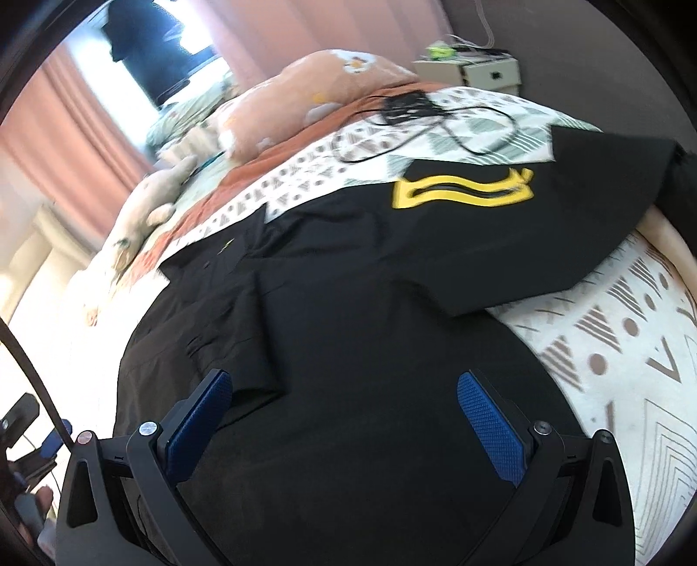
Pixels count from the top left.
the depth at pixel (348, 392)? Round it.
8 in
Find the black shirt and give the pixel.
(357, 331)
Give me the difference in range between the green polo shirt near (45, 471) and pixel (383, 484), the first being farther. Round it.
I don't see any green polo shirt in this image.
